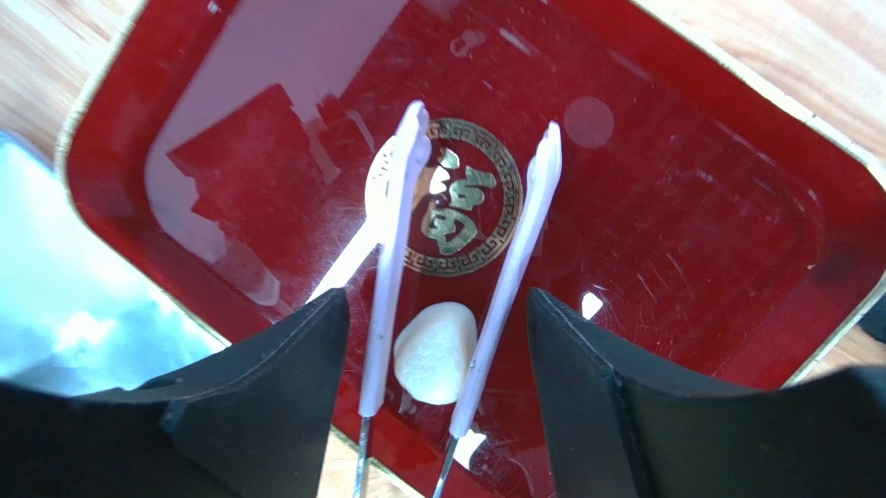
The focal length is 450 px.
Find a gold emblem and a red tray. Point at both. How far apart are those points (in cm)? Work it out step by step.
Gold emblem: at (468, 191), depth ≈ 15.6 cm
Red tray: at (718, 216), depth ≈ 14.6 cm
Offset across the image ≈ 8.2 cm
Depth offset = 15.6 - 14.6 = 1.0 cm
Total distance = sqrt(offset across the image^2 + depth offset^2) = sqrt(8.2^2 + 1.0^2) = 8.3 cm
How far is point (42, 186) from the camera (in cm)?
17.8
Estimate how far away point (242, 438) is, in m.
0.07
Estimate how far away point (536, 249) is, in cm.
15.5
